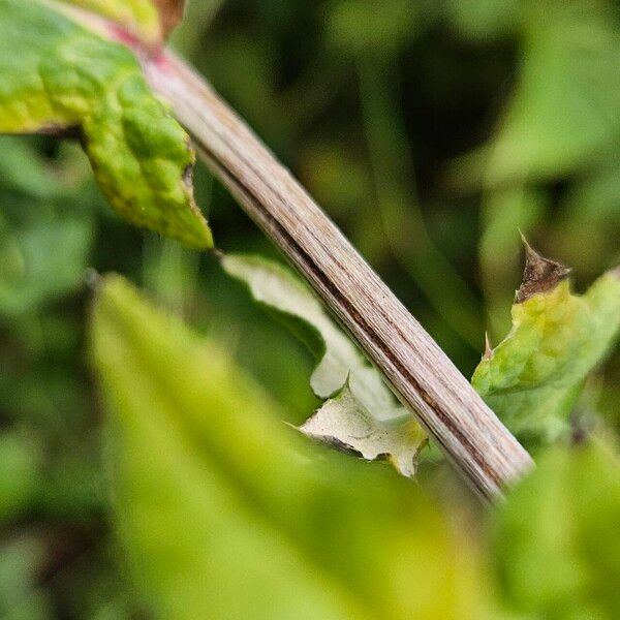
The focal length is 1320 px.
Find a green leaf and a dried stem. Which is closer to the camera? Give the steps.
Green leaf: pixel (335, 371), depth: about 15.8 cm
Dried stem: pixel (344, 282), depth: about 13.7 cm
Depths: 13.7 < 15.8
Closer: dried stem
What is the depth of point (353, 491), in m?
0.089
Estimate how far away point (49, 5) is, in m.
0.163
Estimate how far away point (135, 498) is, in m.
0.091
